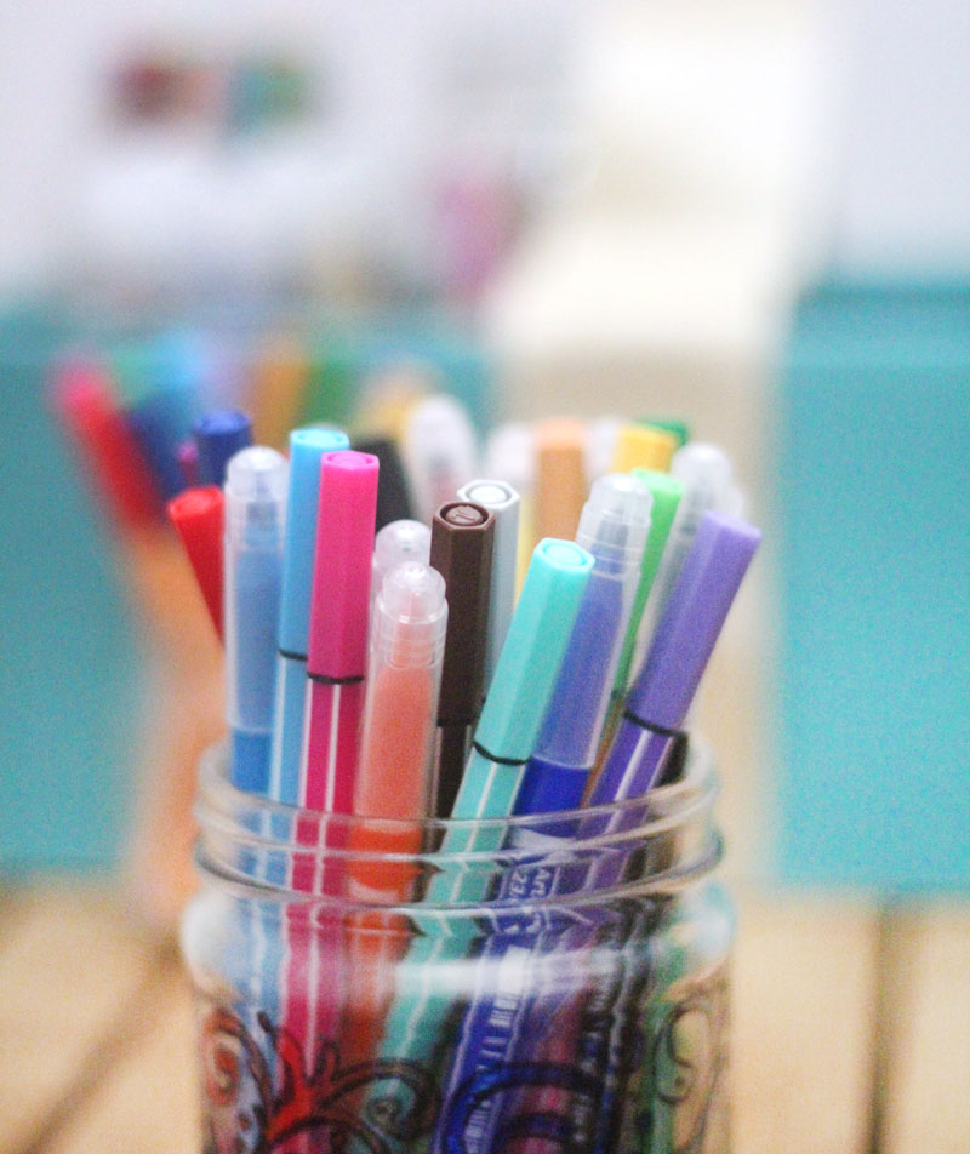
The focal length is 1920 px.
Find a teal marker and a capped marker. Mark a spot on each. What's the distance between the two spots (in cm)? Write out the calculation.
Teal marker: at (491, 786), depth ≈ 32.4 cm
Capped marker: at (298, 607), depth ≈ 33.3 cm
Difference across the image ≈ 4.5 cm
Depth difference = 33.3 − 32.4 = 0.9 cm
Distance = √(difference across the image² + depth difference²) = √(4.5² + 0.9²) = 4.6 cm
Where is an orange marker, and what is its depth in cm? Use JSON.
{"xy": [393, 787], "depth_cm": 32.4}
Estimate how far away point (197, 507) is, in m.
0.344
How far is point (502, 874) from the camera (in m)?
0.327
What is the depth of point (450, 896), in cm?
32.9
